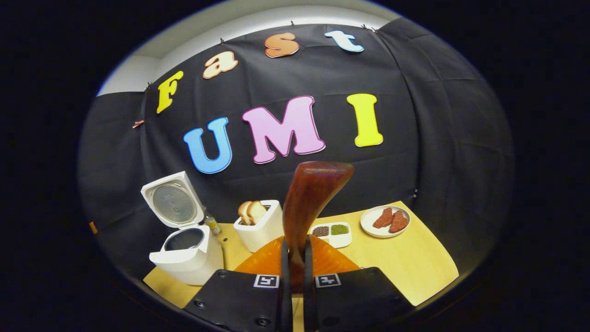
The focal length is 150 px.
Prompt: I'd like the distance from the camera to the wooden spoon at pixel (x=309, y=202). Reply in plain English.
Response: The distance between the lens and the wooden spoon at pixel (x=309, y=202) is 8.7 cm.

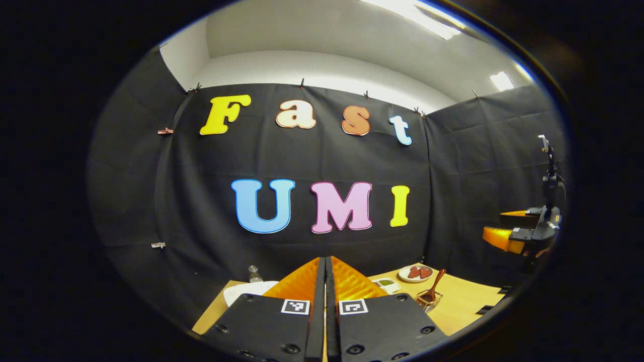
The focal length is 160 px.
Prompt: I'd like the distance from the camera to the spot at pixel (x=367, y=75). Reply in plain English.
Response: The distance between the lens and the spot at pixel (x=367, y=75) is 115.7 cm.

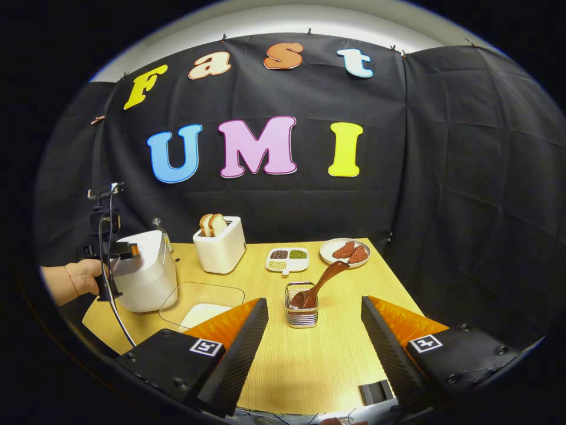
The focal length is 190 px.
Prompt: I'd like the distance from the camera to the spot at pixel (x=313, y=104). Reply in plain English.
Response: The distance between the lens and the spot at pixel (x=313, y=104) is 76.7 cm.

